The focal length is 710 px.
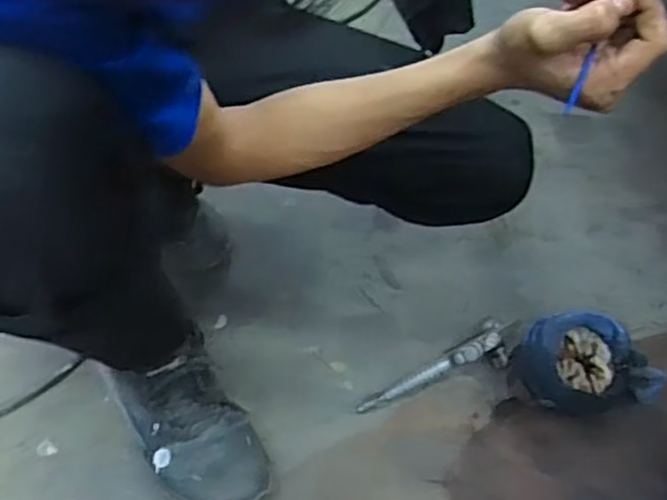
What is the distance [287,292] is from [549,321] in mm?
327

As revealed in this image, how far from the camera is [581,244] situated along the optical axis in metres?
0.99

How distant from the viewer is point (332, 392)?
2.655 ft

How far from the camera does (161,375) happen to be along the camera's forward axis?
69.7 centimetres

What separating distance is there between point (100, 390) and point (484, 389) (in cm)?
44.1

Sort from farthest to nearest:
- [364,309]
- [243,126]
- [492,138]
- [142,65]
[364,309]
[492,138]
[243,126]
[142,65]

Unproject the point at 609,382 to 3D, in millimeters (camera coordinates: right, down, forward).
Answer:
(276, 133, 704)

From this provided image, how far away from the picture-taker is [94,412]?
0.79 m

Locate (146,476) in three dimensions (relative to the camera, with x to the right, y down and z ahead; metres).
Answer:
(-0.193, 0.234, 0.733)

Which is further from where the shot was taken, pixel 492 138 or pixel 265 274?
pixel 265 274

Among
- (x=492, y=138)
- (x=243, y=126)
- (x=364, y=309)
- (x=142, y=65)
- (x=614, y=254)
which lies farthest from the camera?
(x=614, y=254)

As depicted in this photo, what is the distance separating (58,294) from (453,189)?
0.44m

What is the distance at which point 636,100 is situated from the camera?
4.192ft

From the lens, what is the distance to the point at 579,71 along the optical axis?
44.7cm

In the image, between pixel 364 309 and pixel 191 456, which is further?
pixel 364 309

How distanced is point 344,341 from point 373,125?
37.0cm

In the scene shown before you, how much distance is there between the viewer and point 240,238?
92.4 centimetres

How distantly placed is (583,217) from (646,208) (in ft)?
0.30

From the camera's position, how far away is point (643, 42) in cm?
43.6

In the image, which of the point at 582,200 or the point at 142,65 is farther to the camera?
the point at 582,200

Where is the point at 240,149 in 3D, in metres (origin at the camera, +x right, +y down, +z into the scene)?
(-0.075, -0.081, 0.576)

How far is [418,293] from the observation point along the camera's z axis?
0.91 metres

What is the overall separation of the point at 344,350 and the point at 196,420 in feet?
0.68
